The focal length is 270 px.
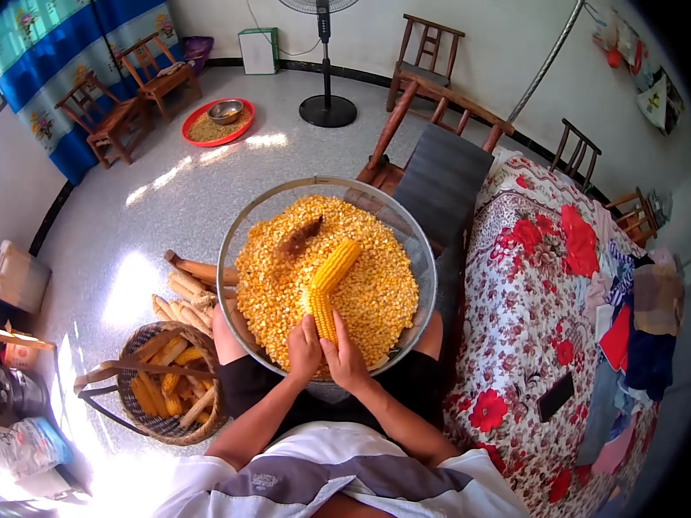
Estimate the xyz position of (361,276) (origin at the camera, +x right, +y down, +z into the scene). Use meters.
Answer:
(0.038, 0.041, 0.627)

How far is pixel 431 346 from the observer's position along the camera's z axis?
0.574m

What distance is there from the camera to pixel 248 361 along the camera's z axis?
49.5 cm

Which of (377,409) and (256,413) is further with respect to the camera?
(377,409)

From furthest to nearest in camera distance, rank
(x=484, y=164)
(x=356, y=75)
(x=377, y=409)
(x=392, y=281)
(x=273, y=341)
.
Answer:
(x=356, y=75) → (x=484, y=164) → (x=392, y=281) → (x=273, y=341) → (x=377, y=409)

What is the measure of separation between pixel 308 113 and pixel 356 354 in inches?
58.70

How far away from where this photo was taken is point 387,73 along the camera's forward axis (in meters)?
1.482

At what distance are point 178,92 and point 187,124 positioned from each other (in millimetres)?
459

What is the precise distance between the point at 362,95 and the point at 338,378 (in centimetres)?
186.2

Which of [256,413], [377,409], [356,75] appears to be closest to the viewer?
[256,413]

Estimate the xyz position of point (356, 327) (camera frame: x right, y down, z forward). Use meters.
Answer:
(0.027, 0.151, 0.578)

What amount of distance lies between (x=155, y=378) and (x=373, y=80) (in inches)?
90.24

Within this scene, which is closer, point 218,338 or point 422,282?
point 218,338

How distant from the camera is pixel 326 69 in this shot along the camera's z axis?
1.203m

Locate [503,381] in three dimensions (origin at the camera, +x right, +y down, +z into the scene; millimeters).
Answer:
(387, 287, 508)

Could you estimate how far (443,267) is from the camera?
3.911 feet

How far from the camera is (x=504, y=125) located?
0.651m

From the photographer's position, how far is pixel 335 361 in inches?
17.95

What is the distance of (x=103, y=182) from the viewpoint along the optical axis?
110.6cm

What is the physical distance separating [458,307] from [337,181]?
600 millimetres

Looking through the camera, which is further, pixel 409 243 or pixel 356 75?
pixel 356 75

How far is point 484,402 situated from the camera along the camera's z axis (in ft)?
1.678

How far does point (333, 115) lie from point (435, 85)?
0.927m
